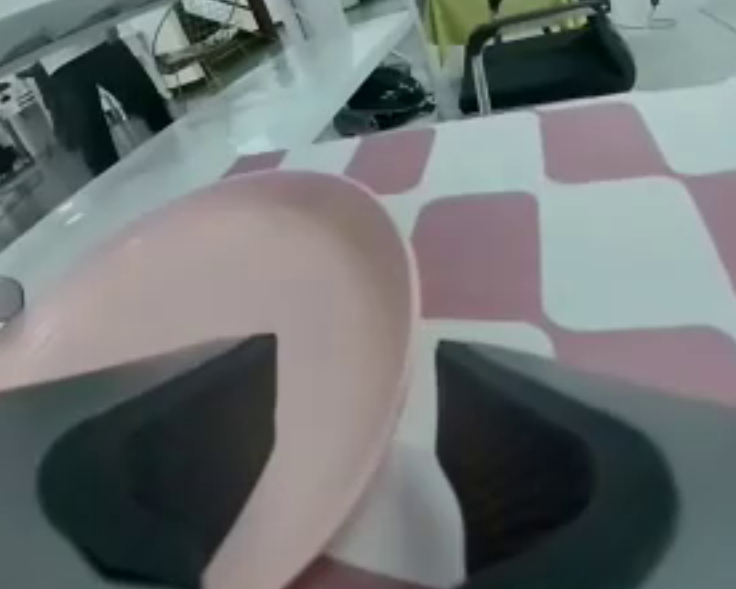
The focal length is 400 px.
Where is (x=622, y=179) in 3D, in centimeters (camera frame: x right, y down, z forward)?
(12.9, -4.9, 17.9)

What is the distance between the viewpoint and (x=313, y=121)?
74.1 cm

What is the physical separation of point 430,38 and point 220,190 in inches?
75.84

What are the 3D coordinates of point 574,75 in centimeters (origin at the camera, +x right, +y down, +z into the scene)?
(55.6, -53.1, 87.5)

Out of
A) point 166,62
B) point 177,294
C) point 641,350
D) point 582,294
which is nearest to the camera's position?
point 641,350

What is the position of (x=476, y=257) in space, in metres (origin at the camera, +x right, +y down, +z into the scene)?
(0.050, -0.016, 0.185)

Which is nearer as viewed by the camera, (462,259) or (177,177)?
(462,259)

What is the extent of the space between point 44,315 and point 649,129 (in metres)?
0.380

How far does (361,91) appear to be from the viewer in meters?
1.547

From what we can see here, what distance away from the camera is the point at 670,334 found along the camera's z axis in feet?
0.420

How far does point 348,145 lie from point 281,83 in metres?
0.895

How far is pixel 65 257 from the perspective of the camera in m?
0.596

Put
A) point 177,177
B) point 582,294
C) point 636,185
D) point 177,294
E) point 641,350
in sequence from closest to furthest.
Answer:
point 641,350 → point 582,294 → point 636,185 → point 177,294 → point 177,177

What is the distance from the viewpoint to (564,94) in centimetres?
91.5

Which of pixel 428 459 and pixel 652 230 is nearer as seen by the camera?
pixel 428 459

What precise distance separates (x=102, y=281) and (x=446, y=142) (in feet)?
0.811

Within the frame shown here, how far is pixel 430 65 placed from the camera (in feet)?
5.165

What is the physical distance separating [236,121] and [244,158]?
0.617m

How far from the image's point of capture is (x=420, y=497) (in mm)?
129

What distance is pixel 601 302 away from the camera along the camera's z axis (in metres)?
0.147

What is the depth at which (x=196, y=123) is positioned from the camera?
3.245ft

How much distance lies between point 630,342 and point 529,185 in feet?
0.338
